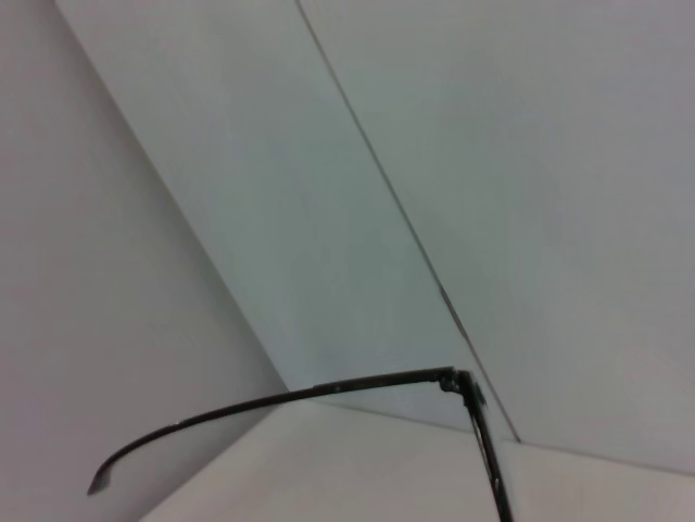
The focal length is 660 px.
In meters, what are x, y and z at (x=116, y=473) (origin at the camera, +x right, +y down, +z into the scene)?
(-0.286, 0.253, 0.798)

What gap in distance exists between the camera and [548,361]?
1.574ft

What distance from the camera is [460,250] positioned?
488mm

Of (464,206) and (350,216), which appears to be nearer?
(464,206)

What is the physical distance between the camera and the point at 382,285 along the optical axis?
0.60 m

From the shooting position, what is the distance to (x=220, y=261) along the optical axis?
0.86 metres

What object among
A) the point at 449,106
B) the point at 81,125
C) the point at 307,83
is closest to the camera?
the point at 449,106

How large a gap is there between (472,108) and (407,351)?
0.29 metres

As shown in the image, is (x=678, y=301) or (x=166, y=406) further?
(x=166, y=406)

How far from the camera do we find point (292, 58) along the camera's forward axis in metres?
0.51

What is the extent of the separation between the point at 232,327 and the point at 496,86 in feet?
1.98

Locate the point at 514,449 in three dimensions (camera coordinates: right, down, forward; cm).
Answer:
(13.8, 16.2, 57.3)

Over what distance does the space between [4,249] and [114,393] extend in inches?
8.20

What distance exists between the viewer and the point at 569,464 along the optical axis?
0.52 m

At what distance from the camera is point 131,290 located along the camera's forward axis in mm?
814

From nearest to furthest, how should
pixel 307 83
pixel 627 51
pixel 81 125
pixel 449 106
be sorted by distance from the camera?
pixel 627 51
pixel 449 106
pixel 307 83
pixel 81 125

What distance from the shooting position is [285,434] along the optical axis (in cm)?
84.9

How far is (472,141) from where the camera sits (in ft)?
1.37

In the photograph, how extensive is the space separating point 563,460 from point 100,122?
630mm

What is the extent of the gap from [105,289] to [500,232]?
531mm

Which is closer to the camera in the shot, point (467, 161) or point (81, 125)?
point (467, 161)

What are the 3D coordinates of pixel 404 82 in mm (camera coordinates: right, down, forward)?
(33, -119, 435)

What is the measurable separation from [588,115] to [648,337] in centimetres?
14.3
